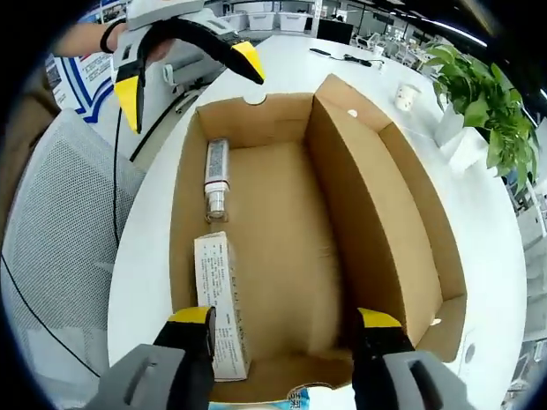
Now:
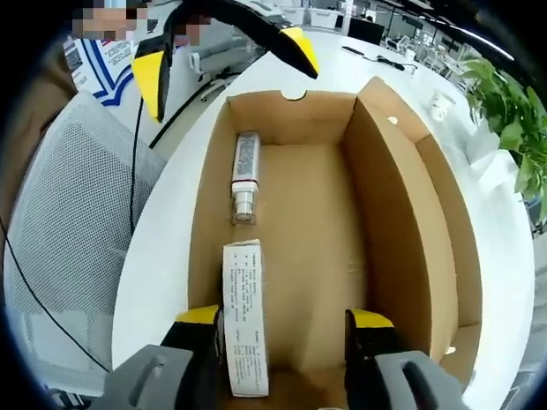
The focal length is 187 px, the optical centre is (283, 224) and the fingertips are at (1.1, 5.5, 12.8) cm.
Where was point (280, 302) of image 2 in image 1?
[255, 290]
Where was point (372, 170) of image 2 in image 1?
[331, 160]
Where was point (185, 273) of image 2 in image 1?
[167, 272]
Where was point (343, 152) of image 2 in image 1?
[307, 148]
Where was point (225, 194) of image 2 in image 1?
[199, 196]
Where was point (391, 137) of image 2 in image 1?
[347, 129]
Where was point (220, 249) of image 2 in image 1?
[191, 243]
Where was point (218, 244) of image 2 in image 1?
[191, 240]
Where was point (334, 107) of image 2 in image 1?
[294, 107]
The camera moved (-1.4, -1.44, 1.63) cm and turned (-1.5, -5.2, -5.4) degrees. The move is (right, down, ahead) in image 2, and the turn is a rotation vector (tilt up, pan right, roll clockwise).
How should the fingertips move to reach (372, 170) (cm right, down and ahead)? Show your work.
Same point in image 1: (331, 160)
Lens distortion: too large to triangulate
Depth ≈ 17.0 cm
Right of the camera ≈ 9.2 cm
Down from the camera ≈ -5.5 cm
From the fingertips = (right, down, depth) - fingertips = (9.2, -5.5, 17.0) - (1.1, 5.5, 12.8) = (8.1, -11.0, 4.2) cm
Between the fingers? no
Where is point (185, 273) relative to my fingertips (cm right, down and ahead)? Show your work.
Same point in image 1: (167, 272)
Lens distortion: significant, but it mostly cancels in the depth
Corrected for the turn = (167, 272) rotated by (1.5, 5.2, 5.4) degrees = (186, 255)
Parallax in y = 255 - 273 = -18 px
Pixels from centre = 255 - 224 = 31 px
Depth = (focal length · move down - pixels from centre · move ahead) / parallax = (187 · (-1.44) - 31 · 1.63) / (-18) = (-269.28 - 50.53) / (-18) = -319.81 / (-18) = 17.8 cm
Right of the camera ≈ -10.6 cm
Down from the camera ≈ 5.4 cm
From the fingertips = (right, down, depth) - fingertips = (-10.6, 5.4, 17.8) - (1.1, 5.5, 12.8) = (-11.7, -0.1, 5.0) cm
Between the fingers? no
